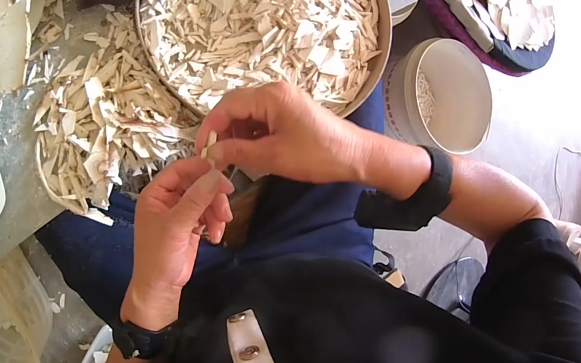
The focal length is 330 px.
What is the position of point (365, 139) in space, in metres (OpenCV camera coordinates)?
(0.056, -0.030, 0.233)

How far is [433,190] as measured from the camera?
9.59 inches

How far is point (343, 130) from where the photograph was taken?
22.8 centimetres

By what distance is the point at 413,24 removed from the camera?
92.9 centimetres

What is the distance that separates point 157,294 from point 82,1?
1.033ft

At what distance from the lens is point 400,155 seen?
0.774ft

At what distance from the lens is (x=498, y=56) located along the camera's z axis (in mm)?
670

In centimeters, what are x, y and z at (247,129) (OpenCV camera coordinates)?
(-3.6, -4.4, 26.7)

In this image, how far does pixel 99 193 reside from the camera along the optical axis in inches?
12.10

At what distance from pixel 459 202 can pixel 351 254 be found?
7.73 inches

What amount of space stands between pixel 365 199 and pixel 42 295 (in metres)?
1.020

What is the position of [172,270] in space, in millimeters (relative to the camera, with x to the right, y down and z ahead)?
(-96, 76, 250)

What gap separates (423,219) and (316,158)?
127 mm

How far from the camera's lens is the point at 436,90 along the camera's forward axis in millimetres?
915

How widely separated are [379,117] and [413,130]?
28.4 centimetres

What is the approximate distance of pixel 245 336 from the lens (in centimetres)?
24.0

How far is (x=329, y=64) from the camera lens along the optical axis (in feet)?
1.189
